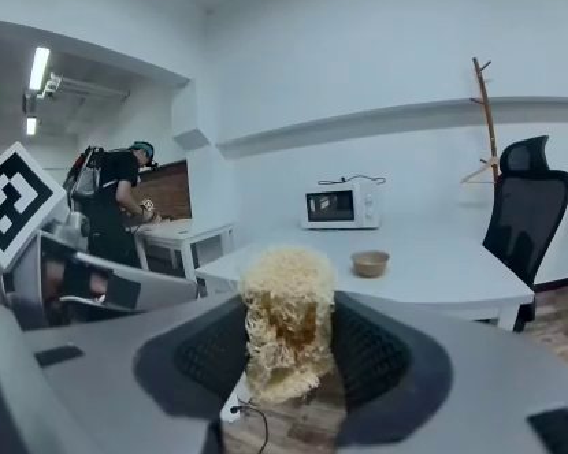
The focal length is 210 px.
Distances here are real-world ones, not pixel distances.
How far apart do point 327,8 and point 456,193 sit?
1.759 metres

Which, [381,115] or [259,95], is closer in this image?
[381,115]

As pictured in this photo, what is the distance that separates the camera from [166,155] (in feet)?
7.717

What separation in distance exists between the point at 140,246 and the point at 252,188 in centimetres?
122.5

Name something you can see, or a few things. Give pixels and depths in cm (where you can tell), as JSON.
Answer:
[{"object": "bowl", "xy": [370, 263]}, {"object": "scrubber", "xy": [288, 315], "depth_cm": 10.6}]

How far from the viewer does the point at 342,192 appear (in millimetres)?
1056

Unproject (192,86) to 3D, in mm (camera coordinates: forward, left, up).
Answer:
(1642, 924, 1349)

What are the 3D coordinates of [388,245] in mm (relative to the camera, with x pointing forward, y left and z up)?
(789, -418, -83)

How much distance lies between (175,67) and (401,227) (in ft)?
7.445

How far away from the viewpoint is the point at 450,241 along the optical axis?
0.683 metres

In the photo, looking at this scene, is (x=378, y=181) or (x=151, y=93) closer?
(x=378, y=181)

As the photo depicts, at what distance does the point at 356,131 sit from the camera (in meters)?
1.378

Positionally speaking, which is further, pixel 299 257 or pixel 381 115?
pixel 381 115

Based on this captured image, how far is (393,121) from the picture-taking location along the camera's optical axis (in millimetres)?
1235

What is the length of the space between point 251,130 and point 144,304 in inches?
69.02

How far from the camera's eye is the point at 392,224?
106.3 centimetres

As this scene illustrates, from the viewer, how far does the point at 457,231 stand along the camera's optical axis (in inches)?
30.05

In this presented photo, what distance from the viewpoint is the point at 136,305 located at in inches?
5.27
